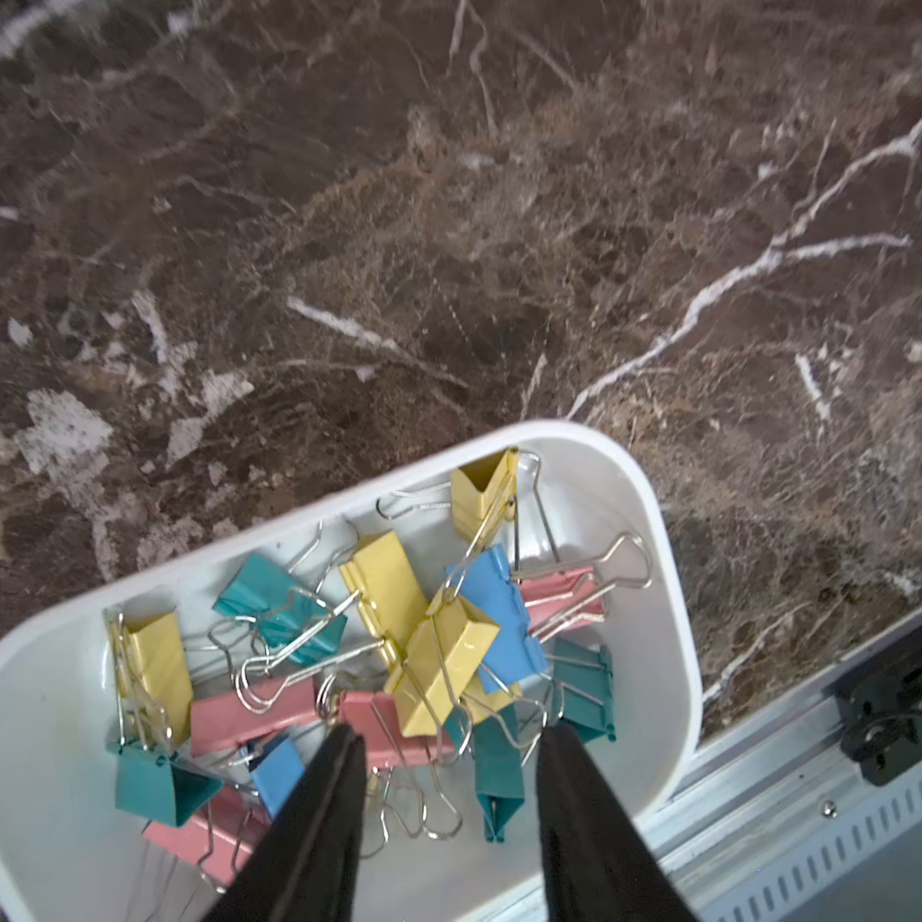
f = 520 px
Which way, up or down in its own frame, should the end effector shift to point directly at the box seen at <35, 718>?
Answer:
down
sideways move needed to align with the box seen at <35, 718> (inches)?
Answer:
left: 5.7
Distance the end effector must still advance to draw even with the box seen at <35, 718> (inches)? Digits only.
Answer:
2.4
